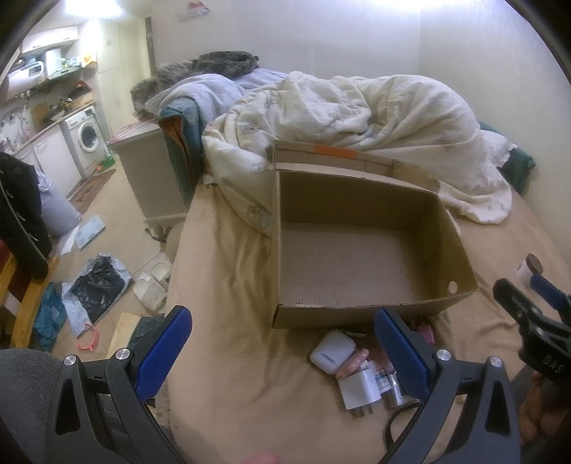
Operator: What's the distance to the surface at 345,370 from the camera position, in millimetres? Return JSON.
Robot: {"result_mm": 214}
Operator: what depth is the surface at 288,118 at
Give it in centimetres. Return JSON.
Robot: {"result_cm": 43.8}
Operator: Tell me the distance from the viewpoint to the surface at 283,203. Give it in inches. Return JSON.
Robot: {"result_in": 13.0}
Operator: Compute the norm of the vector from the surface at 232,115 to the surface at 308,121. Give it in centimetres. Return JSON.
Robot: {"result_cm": 19.3}
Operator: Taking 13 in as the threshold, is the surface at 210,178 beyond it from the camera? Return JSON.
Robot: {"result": true}
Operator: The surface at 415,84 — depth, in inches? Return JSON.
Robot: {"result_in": 16.2}
